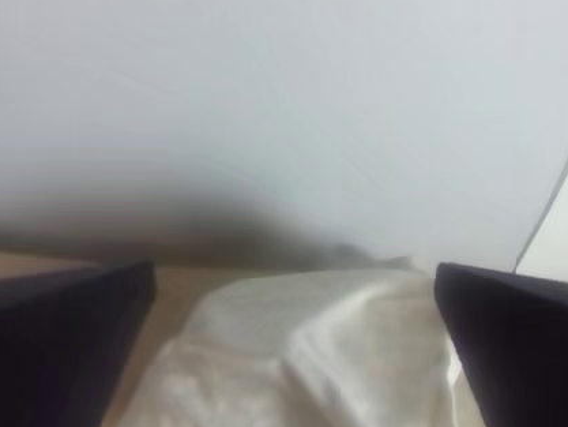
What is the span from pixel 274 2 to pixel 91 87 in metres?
0.23

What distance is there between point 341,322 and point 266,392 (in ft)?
0.23

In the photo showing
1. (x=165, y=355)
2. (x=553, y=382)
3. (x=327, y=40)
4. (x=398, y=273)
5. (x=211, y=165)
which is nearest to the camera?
(x=553, y=382)

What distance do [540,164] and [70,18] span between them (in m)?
0.69

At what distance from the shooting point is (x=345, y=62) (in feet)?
1.70

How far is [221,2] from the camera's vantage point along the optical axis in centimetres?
45.5

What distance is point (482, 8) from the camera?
1.619 feet

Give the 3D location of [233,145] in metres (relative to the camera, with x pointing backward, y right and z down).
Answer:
(-0.568, -0.062, -0.083)

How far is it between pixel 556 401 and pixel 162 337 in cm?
41.3

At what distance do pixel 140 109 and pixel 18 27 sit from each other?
17.7 centimetres

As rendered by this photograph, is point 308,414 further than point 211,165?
No

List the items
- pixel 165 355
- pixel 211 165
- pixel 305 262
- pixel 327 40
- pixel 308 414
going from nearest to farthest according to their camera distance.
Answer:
pixel 308 414 → pixel 165 355 → pixel 327 40 → pixel 211 165 → pixel 305 262

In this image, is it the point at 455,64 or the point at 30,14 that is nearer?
the point at 30,14

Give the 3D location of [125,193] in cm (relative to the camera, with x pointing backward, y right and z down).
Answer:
(-58.8, -20.6, -2.3)

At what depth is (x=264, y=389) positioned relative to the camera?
0.29 metres

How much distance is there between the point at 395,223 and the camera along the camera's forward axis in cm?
69.0

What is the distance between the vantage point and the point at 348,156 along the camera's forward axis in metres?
0.60

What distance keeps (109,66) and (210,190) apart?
207 mm

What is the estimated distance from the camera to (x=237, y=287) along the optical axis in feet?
1.36

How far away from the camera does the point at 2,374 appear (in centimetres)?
5.7

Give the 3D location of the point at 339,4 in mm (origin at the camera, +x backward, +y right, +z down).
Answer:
(-474, 61, -227)

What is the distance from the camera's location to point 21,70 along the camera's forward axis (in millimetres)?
461

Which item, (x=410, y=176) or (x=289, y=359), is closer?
(x=289, y=359)
